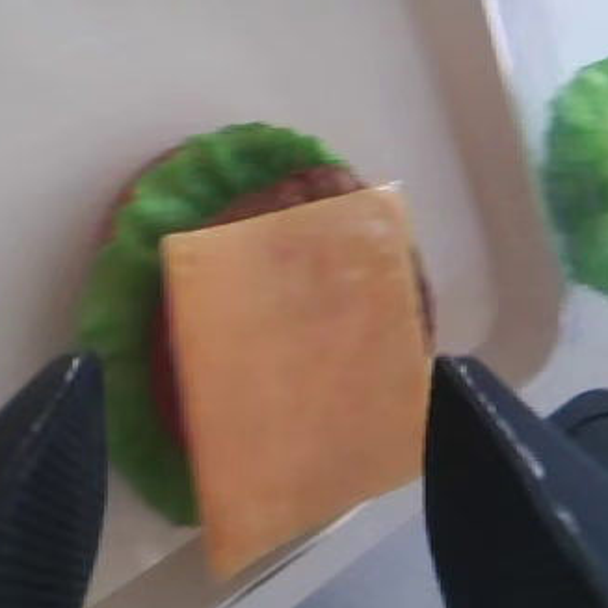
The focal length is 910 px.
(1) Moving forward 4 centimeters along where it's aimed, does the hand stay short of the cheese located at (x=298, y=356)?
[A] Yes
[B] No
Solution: [A] Yes
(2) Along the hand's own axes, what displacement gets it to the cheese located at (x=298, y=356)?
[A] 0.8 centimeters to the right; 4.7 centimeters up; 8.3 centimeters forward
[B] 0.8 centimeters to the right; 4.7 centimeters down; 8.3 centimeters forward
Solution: [B] 0.8 centimeters to the right; 4.7 centimeters down; 8.3 centimeters forward
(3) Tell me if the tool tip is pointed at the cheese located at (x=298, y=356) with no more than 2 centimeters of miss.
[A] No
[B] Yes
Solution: [A] No
